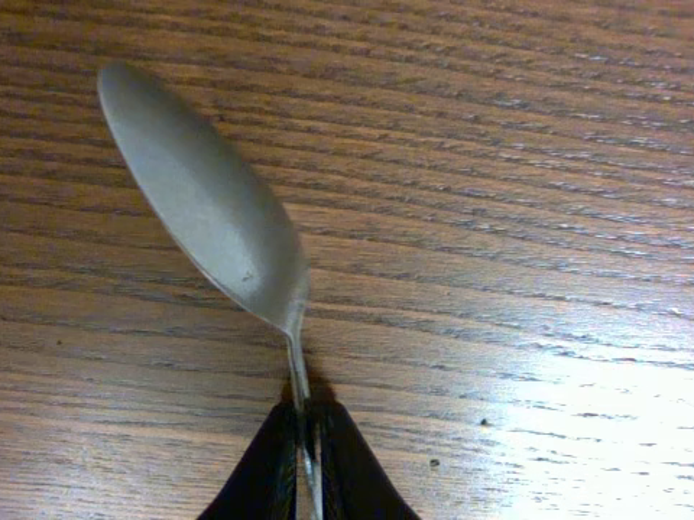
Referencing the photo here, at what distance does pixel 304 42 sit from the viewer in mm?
73

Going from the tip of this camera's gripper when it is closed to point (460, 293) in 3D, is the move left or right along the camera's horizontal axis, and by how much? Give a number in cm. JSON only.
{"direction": "right", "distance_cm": 2.9}

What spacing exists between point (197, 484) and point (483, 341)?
0.07 meters

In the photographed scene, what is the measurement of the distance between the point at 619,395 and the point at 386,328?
0.05 metres

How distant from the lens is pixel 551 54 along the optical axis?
76mm

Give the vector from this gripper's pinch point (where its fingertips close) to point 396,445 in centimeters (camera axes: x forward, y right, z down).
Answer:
(0.5, 1.8, 0.5)

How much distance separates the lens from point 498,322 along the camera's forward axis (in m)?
0.09

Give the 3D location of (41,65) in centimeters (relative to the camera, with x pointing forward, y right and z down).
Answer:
(7.2, -5.0, -3.2)

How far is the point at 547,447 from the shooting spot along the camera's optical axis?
10.2 centimetres

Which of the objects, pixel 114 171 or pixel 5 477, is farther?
pixel 5 477

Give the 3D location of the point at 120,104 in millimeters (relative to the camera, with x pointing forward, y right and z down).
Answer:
(72, -36, -25)

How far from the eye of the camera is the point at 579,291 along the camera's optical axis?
0.09 m

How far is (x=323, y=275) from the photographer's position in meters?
0.09

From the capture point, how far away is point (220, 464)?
0.10 metres

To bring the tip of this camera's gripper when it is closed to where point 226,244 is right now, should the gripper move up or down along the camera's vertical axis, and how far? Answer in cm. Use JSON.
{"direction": "up", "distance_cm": 3.7}

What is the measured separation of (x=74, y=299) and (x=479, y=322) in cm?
7.7

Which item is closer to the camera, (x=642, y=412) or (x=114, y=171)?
(x=114, y=171)

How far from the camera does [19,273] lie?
8.3 centimetres

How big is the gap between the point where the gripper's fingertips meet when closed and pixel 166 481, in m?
0.04

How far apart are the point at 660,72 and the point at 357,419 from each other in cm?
8.1

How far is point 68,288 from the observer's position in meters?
0.08

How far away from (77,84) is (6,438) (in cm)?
7.6

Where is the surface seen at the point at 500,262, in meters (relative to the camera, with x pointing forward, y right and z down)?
(0.087, 0.028, 0.000)

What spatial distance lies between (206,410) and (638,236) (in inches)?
3.49
